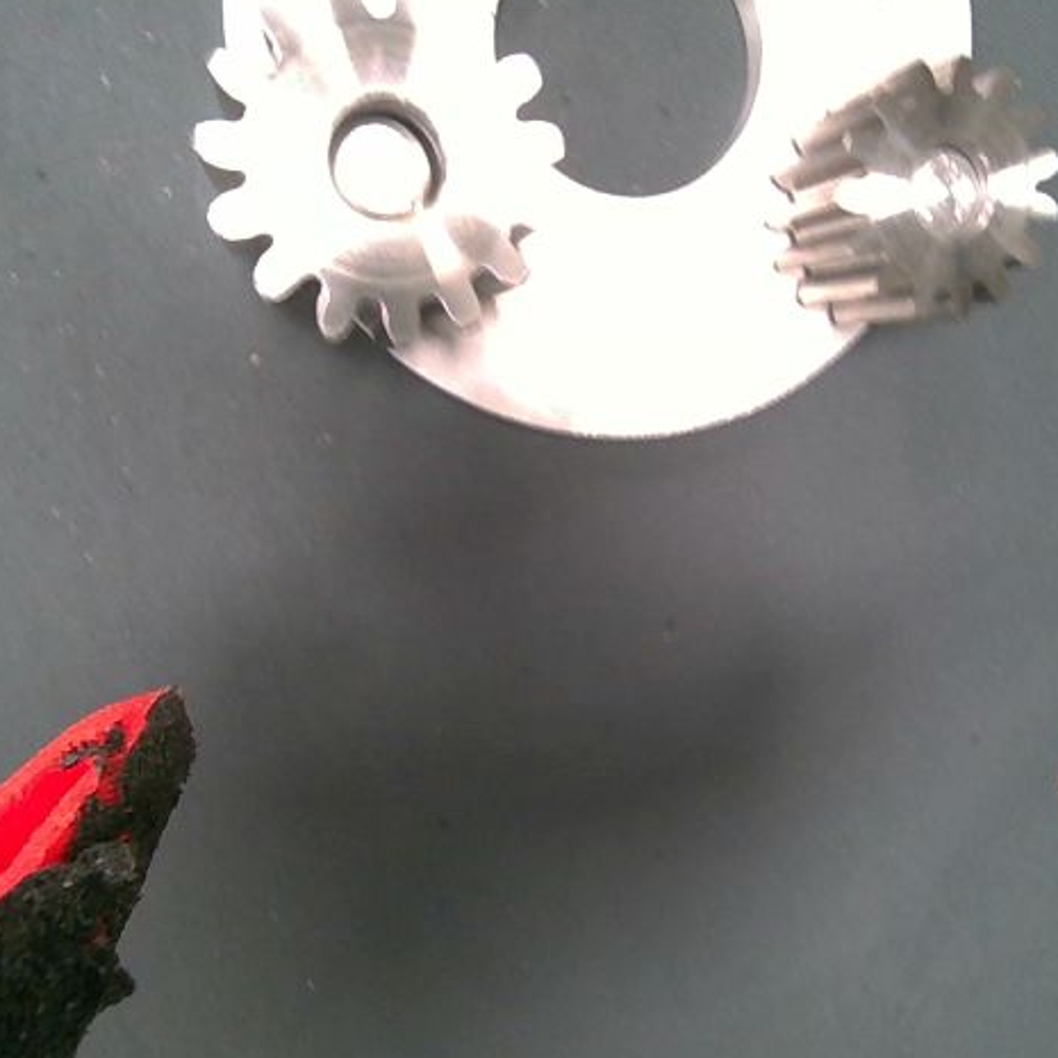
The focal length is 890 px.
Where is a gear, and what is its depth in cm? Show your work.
Position in the image: (913, 192)
Opposite edges: (908, 66), (926, 317)
Apparent span = sqrt((926 - 908)^2 + (317 - 66)^2) = 252 px
True span: about 3.9 cm
Distance = focal length * true span / apparent span = 890 * 3.9 / 252 = 13.8 cm
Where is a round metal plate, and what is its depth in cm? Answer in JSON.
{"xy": [656, 326], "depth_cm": 16.6}
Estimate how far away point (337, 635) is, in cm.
16.9
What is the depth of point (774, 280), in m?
0.168
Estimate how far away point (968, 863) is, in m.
0.218
